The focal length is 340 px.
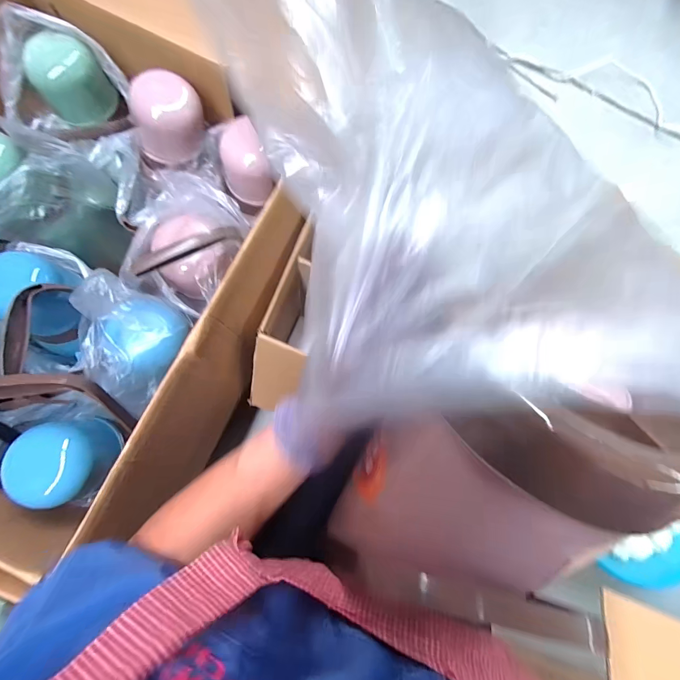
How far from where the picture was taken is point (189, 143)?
0.55 m

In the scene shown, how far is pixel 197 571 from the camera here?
7.59 inches

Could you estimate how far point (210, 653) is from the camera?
18.3cm

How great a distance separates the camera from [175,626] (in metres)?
0.16

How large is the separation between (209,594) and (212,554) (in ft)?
0.08

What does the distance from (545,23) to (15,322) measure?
1760mm

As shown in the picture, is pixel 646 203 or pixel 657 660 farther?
pixel 646 203

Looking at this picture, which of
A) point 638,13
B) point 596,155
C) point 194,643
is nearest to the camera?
point 194,643

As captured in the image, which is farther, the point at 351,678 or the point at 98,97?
the point at 98,97

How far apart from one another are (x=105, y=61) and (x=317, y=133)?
524 millimetres

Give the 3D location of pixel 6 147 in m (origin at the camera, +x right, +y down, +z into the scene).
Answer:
(-0.472, -0.273, 0.483)

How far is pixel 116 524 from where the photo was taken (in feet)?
1.31

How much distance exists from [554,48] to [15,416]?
5.960 feet

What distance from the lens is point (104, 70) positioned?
0.53 metres

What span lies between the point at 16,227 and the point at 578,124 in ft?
4.90

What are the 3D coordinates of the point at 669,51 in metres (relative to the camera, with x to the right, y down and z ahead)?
(1.229, -1.079, 1.273)

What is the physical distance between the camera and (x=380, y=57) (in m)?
0.21

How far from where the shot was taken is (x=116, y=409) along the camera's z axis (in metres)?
0.43

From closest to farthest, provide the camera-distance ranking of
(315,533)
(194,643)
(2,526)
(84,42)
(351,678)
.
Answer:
1. (351,678)
2. (194,643)
3. (315,533)
4. (2,526)
5. (84,42)

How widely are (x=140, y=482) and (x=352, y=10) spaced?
19.58 inches

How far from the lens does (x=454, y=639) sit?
0.21m

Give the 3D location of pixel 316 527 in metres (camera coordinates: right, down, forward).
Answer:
(-0.024, 0.191, 0.347)
